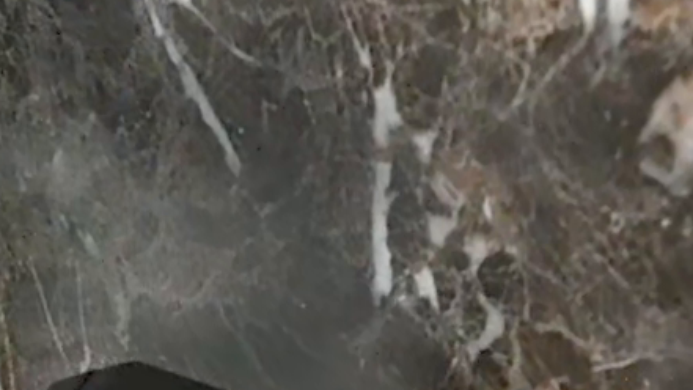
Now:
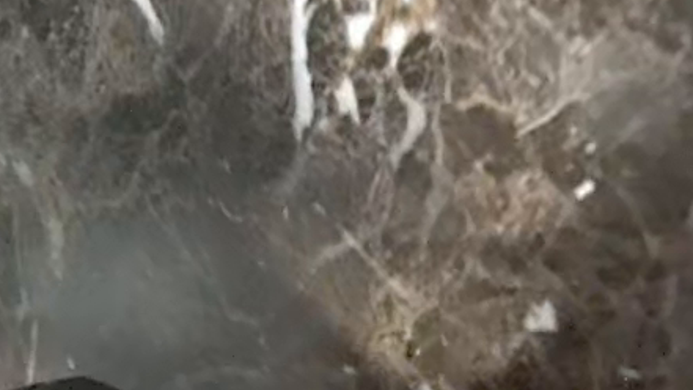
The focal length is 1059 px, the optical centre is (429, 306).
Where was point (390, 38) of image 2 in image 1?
[471, 247]
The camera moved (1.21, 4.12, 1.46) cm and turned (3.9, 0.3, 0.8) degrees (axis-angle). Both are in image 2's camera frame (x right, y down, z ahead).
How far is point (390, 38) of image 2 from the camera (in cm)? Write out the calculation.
In image 1: (471, 247)
Lens distortion: small, but non-square pixels can throw off triangulation
Estimated depth ~ 16.3 cm
